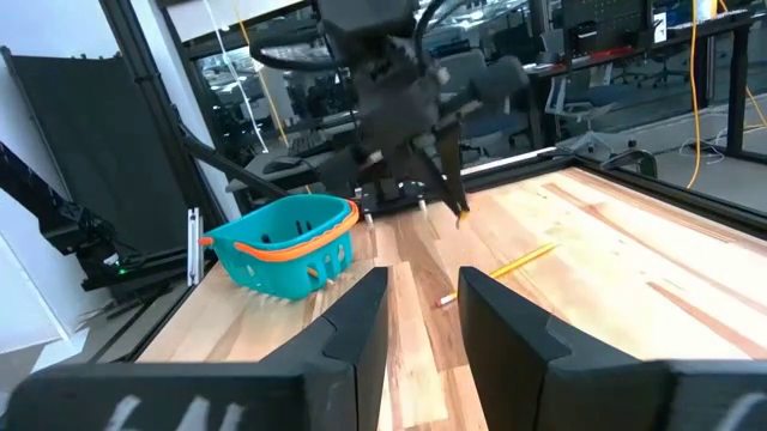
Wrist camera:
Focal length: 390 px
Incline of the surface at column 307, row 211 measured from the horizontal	79 degrees
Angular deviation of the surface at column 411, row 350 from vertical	90 degrees
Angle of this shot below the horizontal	20 degrees
